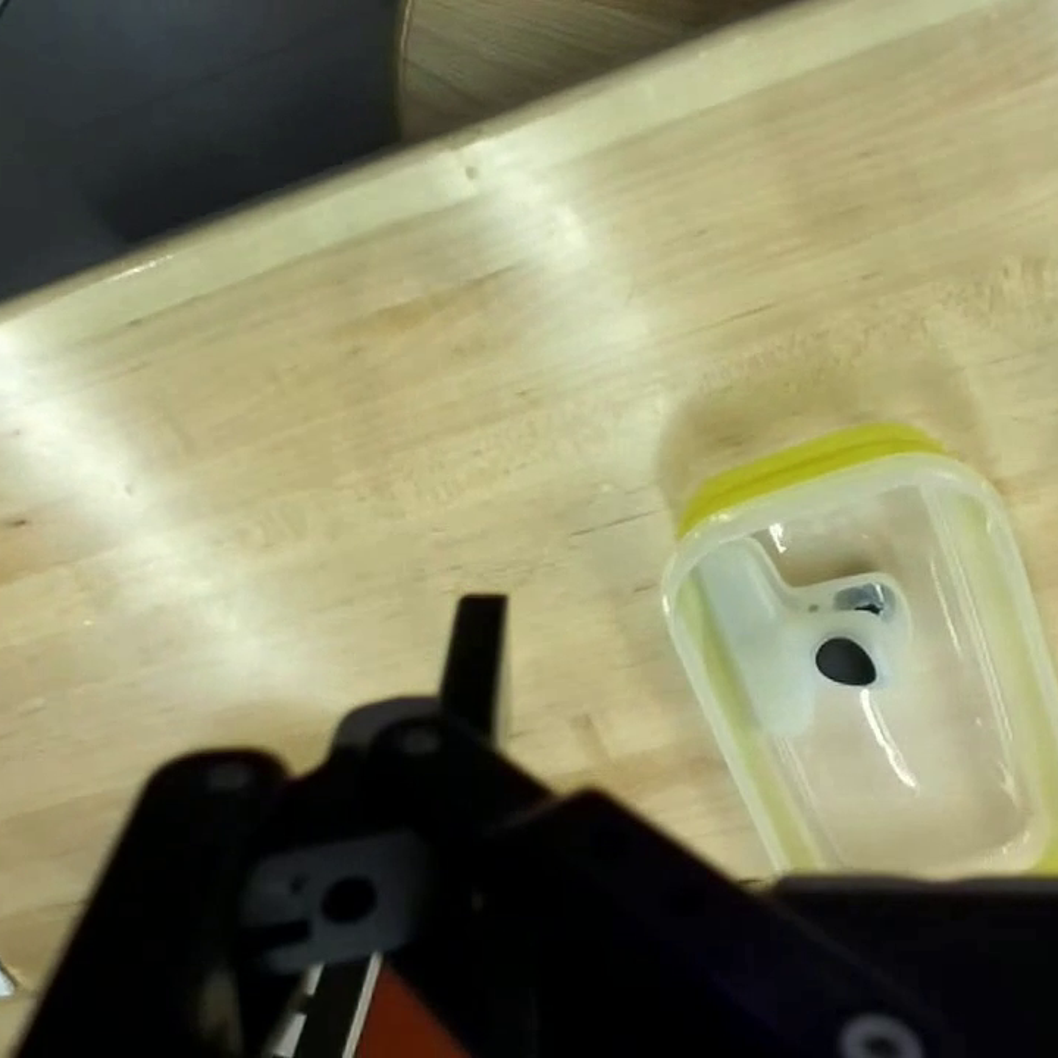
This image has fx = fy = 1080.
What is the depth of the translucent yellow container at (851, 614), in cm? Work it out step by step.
Actual size ≈ 13.3 cm
Edges: (711, 728), (1041, 630)
Apparent size = √((1041 − 711)² + (728 − 630)²) = 344 px
Depth = focal length × actual size / apparent size = 1080 × 13.3 / 344 = 41.8 cm
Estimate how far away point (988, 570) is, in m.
0.410
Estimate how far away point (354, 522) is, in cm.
41.4
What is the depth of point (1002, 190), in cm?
34.9
